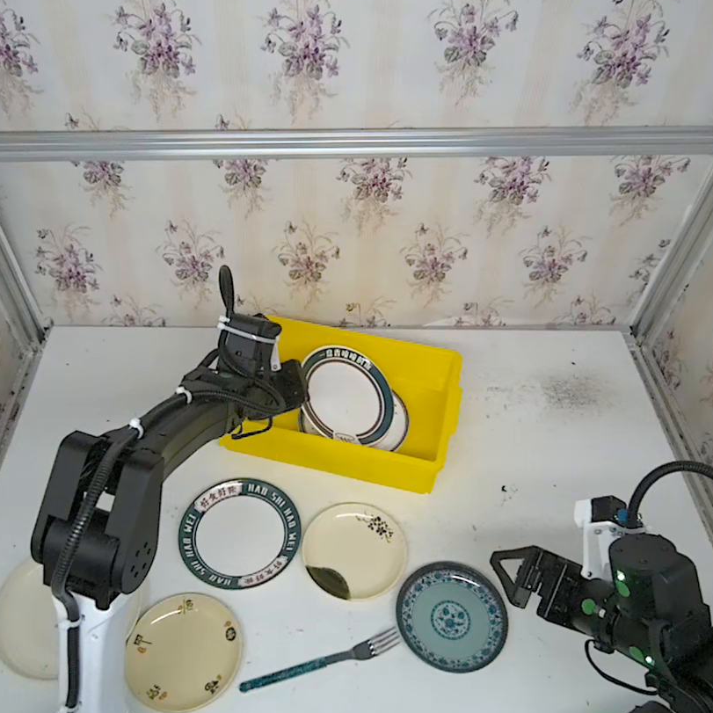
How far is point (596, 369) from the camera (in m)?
1.198
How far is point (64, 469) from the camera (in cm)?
56.1
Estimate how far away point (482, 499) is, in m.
1.020
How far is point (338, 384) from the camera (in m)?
1.073
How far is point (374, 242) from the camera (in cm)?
116.3
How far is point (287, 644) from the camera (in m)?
0.861
